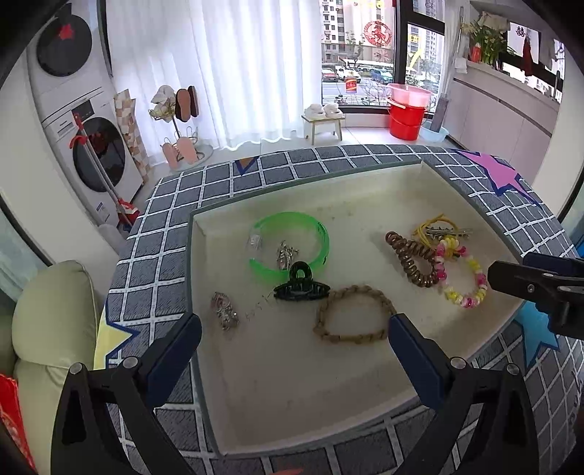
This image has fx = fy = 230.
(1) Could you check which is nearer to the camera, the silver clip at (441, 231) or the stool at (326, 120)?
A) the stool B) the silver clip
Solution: B
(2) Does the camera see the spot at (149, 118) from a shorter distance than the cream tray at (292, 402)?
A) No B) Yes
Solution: A
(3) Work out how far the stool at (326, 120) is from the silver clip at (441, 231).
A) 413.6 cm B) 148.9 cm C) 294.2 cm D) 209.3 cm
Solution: B
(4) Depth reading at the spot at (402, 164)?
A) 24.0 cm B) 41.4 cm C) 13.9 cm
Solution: A
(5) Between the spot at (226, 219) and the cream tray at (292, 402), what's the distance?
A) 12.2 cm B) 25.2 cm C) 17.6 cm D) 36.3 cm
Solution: C
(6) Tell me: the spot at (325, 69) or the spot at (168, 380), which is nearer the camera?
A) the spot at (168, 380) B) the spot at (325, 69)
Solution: A
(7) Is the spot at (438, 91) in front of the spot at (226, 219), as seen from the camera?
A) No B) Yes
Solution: A
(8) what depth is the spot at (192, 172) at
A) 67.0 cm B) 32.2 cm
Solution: B
